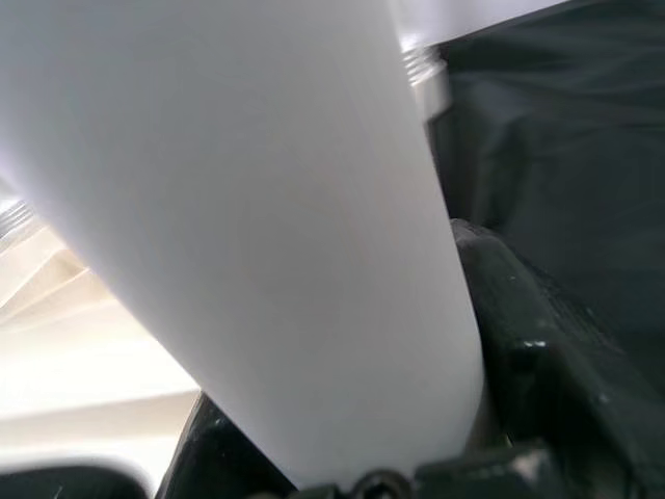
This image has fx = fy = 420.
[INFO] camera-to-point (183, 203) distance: 0.050 m
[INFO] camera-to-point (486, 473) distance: 0.054 m
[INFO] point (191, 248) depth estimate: 0.053 m
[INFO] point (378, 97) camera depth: 0.056 m
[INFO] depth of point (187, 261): 0.054 m
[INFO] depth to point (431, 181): 0.061 m
